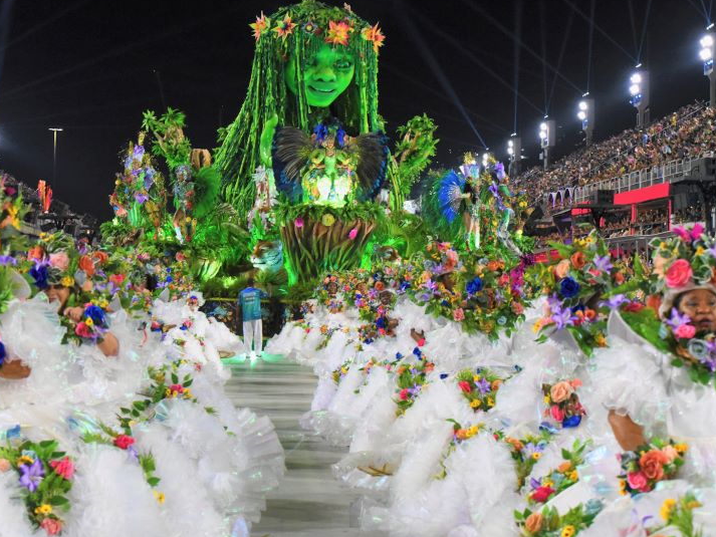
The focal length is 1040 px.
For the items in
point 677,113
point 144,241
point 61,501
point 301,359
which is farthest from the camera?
point 677,113

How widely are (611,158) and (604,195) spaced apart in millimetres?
26045

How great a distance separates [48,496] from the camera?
447cm

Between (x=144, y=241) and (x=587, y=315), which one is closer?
(x=587, y=315)

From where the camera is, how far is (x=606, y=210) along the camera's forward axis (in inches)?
836

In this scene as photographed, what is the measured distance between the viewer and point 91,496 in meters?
4.62

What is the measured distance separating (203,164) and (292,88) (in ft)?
12.7

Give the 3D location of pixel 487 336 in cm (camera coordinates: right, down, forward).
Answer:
(97, 51, 772)

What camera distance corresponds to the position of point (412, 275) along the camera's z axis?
9.65m

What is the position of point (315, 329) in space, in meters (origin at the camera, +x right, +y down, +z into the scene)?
(-0.86, 1.25, 21.29)

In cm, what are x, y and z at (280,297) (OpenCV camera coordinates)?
(-216, 82, 2914)

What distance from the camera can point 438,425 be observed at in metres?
6.76

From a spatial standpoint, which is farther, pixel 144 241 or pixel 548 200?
pixel 548 200

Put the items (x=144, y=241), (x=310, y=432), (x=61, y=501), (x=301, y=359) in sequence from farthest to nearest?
(x=144, y=241), (x=301, y=359), (x=310, y=432), (x=61, y=501)

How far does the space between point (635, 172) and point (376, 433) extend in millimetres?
28717

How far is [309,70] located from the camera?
32.2 metres

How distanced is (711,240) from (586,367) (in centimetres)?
71

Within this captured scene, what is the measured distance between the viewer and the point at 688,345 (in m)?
3.85

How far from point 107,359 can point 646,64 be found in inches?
1890

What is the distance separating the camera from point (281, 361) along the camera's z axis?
21551 millimetres

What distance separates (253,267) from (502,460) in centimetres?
2588

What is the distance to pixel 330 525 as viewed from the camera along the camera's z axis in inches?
268

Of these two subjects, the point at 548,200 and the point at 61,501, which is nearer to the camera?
the point at 61,501
